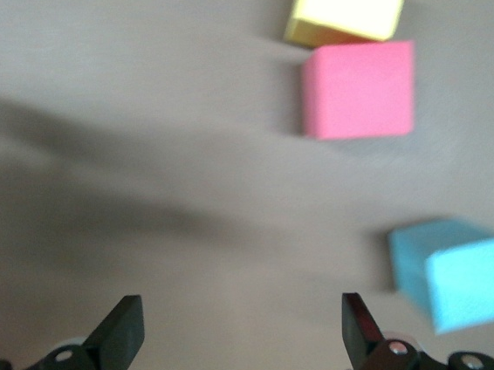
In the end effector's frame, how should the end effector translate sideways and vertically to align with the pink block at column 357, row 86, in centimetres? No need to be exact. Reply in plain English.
The alignment correction needed for the pink block at column 357, row 86 in the gripper's frame is 7 cm right and 11 cm up.
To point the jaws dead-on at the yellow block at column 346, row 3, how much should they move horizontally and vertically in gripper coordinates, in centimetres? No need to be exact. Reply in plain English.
To center the yellow block at column 346, row 3 on the tool axis, the gripper moves 6 cm right and 16 cm up.
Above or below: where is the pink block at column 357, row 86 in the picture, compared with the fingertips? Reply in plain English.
The pink block at column 357, row 86 appears above the fingertips in the picture.
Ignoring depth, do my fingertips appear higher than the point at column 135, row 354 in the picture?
Yes.
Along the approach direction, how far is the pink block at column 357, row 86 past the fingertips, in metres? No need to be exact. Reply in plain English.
The approach depth from the fingertips to the pink block at column 357, row 86 is about 0.07 m.
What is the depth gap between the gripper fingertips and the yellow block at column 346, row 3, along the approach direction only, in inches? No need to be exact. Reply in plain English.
Along where the gripper points, the separation between its tips and the yellow block at column 346, row 3 is 3 in.
